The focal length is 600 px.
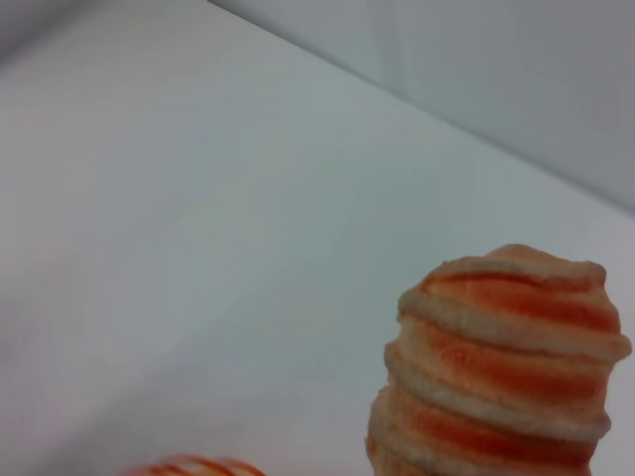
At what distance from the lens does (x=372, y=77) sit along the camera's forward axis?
0.507m

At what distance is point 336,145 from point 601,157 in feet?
0.636

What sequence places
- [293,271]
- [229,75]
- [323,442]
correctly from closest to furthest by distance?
[323,442], [293,271], [229,75]

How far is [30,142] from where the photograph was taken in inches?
22.26

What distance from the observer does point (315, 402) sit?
359mm

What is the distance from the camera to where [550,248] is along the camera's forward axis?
0.387m

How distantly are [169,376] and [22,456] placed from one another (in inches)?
3.92

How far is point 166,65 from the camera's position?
1.947ft

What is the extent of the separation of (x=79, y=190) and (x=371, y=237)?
0.259m

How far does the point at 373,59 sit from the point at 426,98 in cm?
5.6

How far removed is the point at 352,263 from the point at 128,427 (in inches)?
6.94

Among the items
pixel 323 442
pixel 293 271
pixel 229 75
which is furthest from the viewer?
pixel 229 75

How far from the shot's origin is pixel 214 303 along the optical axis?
1.362 ft

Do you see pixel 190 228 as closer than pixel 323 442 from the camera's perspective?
No

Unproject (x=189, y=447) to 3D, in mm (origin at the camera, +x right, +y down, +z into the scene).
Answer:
(-80, 123, 357)

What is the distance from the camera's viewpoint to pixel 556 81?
0.368m

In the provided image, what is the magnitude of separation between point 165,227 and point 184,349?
0.366ft

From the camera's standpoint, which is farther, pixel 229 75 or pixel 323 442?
pixel 229 75

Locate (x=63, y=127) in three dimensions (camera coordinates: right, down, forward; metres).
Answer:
(-0.245, -0.105, 0.569)

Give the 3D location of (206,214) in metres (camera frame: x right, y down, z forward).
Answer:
(-0.091, -0.019, 0.466)

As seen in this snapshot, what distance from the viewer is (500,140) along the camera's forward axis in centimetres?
44.1

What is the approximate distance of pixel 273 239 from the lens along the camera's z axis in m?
0.438

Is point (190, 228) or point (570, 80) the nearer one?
point (570, 80)
